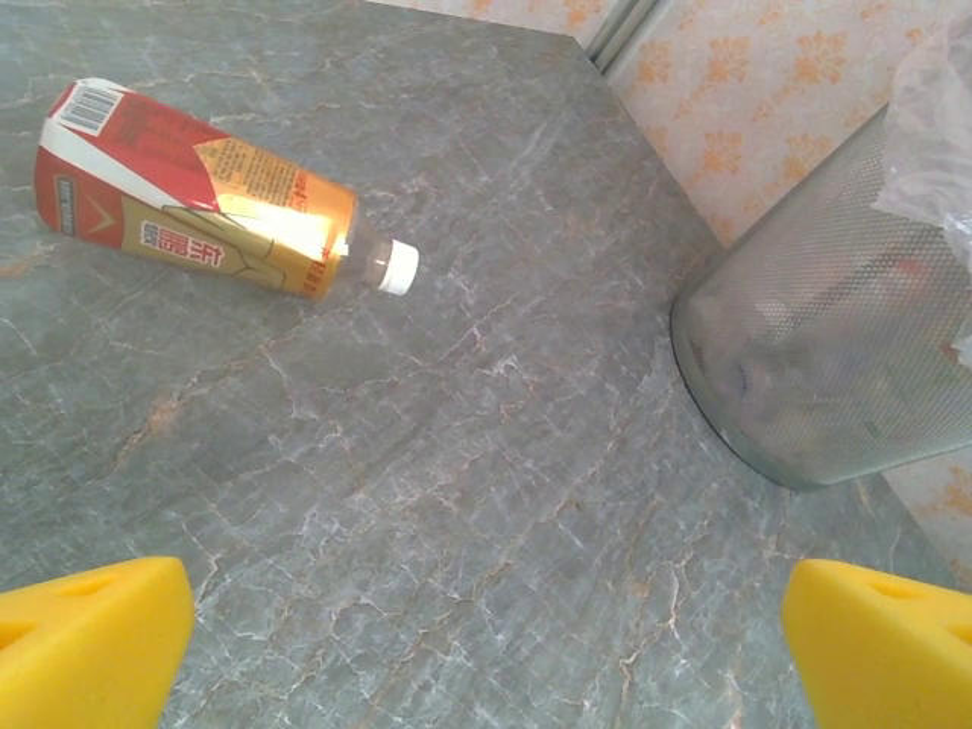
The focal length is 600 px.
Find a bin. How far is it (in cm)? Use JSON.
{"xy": [805, 380], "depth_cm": 41.5}
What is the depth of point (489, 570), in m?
0.322
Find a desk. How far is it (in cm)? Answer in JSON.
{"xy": [456, 456], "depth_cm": 34.8}
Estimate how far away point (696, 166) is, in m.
0.699
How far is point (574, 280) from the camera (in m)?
0.482
